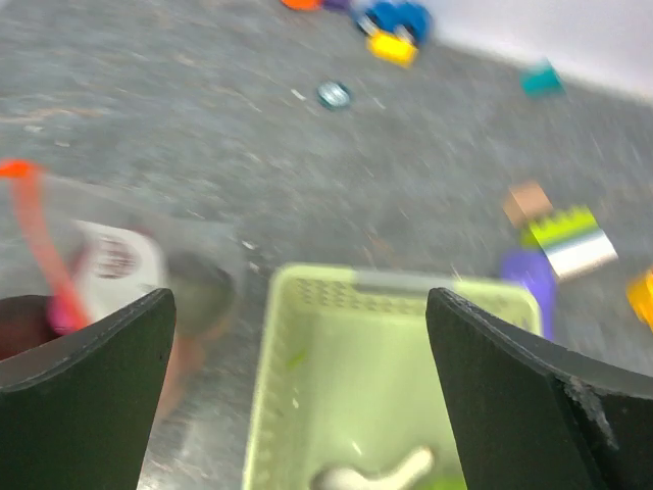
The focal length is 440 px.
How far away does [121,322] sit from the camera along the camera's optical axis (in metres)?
0.106

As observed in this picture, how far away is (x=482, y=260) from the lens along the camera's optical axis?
0.453 metres

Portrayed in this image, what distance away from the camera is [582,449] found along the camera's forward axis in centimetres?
6.8

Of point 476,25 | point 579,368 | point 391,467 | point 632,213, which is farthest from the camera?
point 476,25

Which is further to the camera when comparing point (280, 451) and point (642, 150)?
point (642, 150)

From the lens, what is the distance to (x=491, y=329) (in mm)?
105

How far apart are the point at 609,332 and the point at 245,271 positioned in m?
0.355

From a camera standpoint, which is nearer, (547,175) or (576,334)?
(576,334)

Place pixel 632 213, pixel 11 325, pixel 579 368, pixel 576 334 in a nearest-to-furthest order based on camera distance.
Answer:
pixel 579 368
pixel 11 325
pixel 576 334
pixel 632 213

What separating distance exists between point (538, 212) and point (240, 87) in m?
0.368

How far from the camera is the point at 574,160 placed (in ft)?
1.646

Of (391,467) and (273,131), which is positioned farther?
(273,131)

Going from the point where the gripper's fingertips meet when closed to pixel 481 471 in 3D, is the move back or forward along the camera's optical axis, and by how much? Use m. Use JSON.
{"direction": "back", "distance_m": 0.043}

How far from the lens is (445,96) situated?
21.11 inches

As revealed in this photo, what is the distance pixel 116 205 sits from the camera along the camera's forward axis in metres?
0.475

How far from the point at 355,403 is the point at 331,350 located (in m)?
0.052

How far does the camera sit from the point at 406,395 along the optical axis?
40.0 centimetres

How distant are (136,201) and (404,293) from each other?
0.307 metres

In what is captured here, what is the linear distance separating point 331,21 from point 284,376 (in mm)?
458

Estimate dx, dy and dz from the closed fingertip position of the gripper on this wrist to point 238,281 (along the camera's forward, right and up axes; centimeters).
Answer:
(29.2, -8.0, -1.9)

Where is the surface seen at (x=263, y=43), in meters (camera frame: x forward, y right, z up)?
(0.569, -0.082, 0.262)

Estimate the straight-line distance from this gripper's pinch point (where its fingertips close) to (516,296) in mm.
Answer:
259

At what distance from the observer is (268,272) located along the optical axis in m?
0.446

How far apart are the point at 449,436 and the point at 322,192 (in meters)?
0.268

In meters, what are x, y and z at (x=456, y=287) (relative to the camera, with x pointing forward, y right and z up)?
(0.356, 0.103, -0.034)

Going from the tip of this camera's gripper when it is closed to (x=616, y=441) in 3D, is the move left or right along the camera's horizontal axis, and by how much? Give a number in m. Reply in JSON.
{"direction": "right", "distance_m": 0.048}

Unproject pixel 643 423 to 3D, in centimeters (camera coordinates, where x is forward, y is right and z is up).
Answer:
(5.6, 3.9, -2.2)
